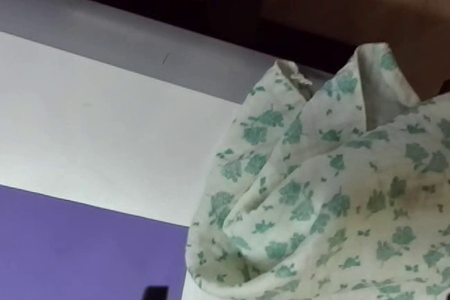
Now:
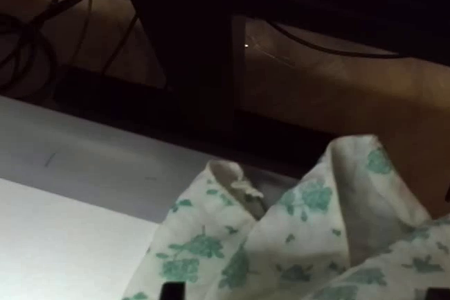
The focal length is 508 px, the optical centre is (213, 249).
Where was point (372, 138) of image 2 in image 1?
[385, 44]
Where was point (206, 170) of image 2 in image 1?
[274, 66]
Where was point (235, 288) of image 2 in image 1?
[293, 144]
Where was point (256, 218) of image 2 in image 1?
[306, 99]
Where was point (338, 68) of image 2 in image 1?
out of view
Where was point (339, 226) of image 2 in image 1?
[361, 104]
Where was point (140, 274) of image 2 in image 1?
[229, 137]
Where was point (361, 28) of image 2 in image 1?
out of view
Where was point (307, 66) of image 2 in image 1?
out of view
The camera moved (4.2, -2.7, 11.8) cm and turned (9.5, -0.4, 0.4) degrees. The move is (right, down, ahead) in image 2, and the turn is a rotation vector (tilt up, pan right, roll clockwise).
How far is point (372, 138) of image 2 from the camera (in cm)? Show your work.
Match in image 1: (385, 44)
Lens distortion: small
With the camera's turn undone = (385, 44) rotated by (-9.5, 0.4, -0.4) degrees = (379, 135)
Shift in x = 379 − 372 = 7 px, too small to triangulate
Estimated depth ≈ 21.7 cm
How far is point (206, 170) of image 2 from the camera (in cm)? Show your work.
Match in image 1: (274, 66)
Lens distortion: small
With the camera's turn undone = (274, 66) rotated by (-9.5, 0.4, -0.4) degrees = (274, 156)
Shift in x = 274 − 206 = 68 px
Pixels from centre = 274 − 213 = 61 px
Depth = (focal length × move right − pixels from centre × move ahead) ÷ shift = (508 × 4.2 − 61 × 11.8) ÷ 68 = (2133.6 − 719.8) ÷ 68 = 1413.8 ÷ 68 = 20.8 cm
